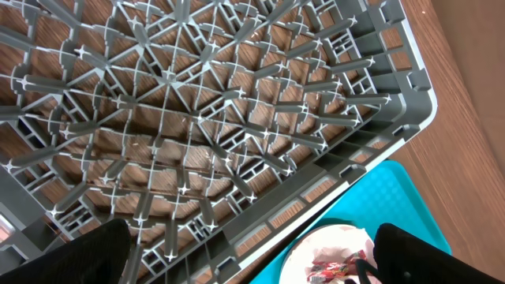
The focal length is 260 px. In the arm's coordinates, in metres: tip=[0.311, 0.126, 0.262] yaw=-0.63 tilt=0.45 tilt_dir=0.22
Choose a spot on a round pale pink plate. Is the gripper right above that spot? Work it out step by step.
Round pale pink plate: at (334, 241)
Spot straight below the gripper: (192, 145)
Gap right in the image ≈ 0.219 m
Gap up in the image ≈ -0.161 m
Image right, in the arm's axes = (cos(yaw), sin(yaw)) = (cos(-0.63), sin(-0.63)) = (0.808, -0.589)
Image up, in the arm's axes = (-sin(yaw), cos(yaw)) = (0.589, 0.808)
Move = gap right · image right + gap up · image up = 0.219 · (0.808, -0.589) + (-0.161) · (0.589, 0.808) = (0.082, -0.259) m
New position = tip + move = (0.311, 0.126) + (0.082, -0.259) = (0.393, -0.133) m
Length of the move = √(0.082² + (-0.259)²) = 0.272 m
Lined up (within 0.02 m)? 0.272 ≥ 0.02, so no
